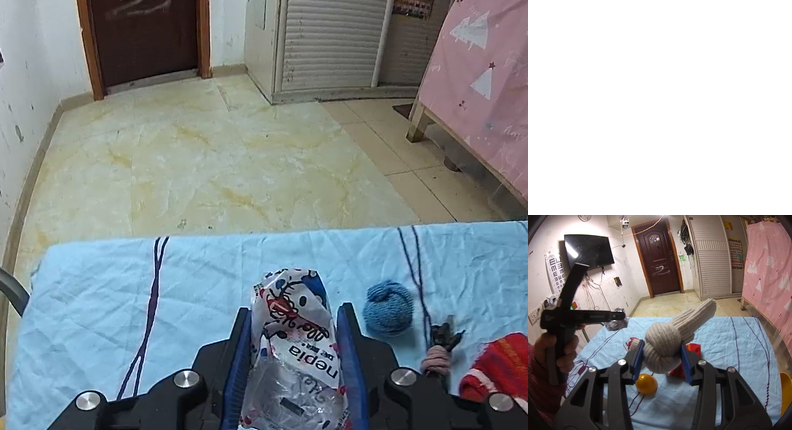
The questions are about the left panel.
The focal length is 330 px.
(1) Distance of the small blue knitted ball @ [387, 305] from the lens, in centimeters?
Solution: 19.5
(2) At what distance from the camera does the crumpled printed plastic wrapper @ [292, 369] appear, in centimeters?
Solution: 9.8
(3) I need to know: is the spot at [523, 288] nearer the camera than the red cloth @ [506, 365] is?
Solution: no
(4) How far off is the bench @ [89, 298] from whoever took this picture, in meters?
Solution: 0.218
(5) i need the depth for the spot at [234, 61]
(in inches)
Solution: 91.6
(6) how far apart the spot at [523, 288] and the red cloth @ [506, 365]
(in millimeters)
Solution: 108
